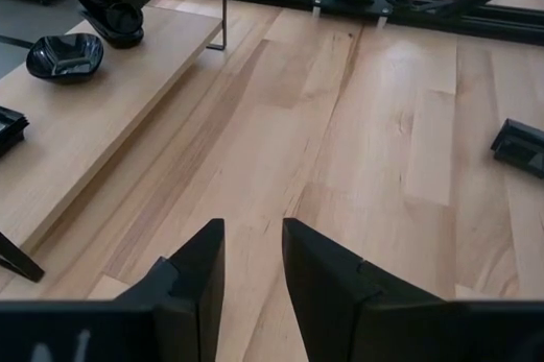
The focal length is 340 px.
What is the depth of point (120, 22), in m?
0.426
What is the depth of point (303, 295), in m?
0.085
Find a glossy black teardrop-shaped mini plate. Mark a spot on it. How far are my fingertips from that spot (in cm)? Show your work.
Where the fingertips would meet: at (256, 236), depth ≈ 11.0 cm
Glossy black teardrop-shaped mini plate: at (63, 61), depth ≈ 38.2 cm
Ahead = object depth - fingertip depth = 38.2 - 11.0 = 27.2 cm
Right of the fingertips ≈ -19.4 cm
Down from the fingertips ≈ -15.1 cm
Straight-line distance = √(ahead² + right² + down²) = √(27.2² + (-19.4)² + (-15.1)²) = 36.7 cm
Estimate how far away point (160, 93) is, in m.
0.383
